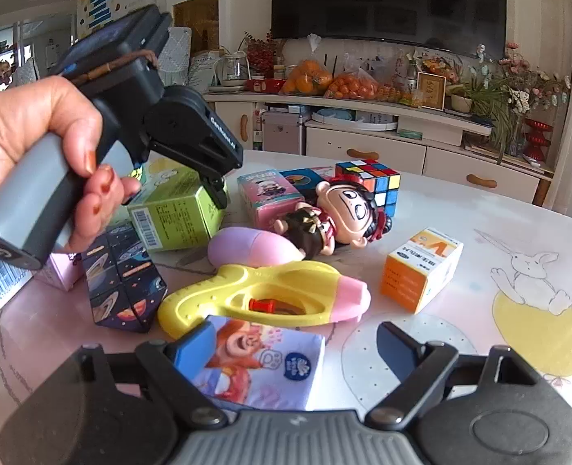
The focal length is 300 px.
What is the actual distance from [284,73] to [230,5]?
63.7 centimetres

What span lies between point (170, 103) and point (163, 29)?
56 millimetres

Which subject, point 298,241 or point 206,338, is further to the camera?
point 298,241

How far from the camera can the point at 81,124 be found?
0.113m

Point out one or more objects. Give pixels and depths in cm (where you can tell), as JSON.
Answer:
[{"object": "orange box", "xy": [422, 269], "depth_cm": 18.1}, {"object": "tissue pack", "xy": [262, 371], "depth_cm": 13.3}, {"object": "yellow water gun", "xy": [258, 295]}]

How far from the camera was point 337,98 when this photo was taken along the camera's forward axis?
1.187m

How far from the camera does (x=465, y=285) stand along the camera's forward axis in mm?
215

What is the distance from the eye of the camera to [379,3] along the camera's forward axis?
1.085 m

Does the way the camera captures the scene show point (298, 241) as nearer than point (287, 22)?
Yes

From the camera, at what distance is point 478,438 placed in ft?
0.131

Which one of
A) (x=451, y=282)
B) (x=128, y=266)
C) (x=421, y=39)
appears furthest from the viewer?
(x=421, y=39)

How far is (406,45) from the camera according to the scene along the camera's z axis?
3.839 ft

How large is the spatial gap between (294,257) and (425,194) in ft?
0.787

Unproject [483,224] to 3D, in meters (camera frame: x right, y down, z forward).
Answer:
(0.225, -0.013, 0.297)

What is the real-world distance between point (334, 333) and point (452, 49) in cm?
145.6

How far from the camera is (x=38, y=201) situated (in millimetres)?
104

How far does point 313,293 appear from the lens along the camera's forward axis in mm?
177

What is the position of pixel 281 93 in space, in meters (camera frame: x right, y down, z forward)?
(-0.026, -0.627, 1.277)
